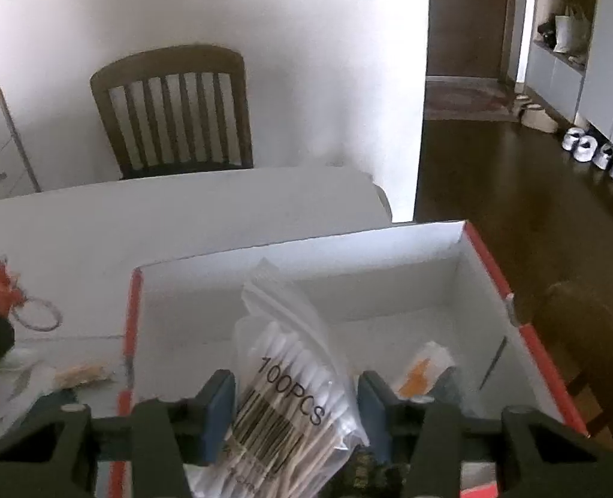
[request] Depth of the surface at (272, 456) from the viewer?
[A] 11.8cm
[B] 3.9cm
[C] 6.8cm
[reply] A
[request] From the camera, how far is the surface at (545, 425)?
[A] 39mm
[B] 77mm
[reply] B
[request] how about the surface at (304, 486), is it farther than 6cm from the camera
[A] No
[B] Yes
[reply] B
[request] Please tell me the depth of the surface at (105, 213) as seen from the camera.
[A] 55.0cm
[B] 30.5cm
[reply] A
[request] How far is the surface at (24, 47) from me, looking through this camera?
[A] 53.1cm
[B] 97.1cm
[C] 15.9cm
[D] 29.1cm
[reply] B
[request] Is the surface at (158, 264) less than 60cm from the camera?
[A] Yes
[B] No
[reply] A
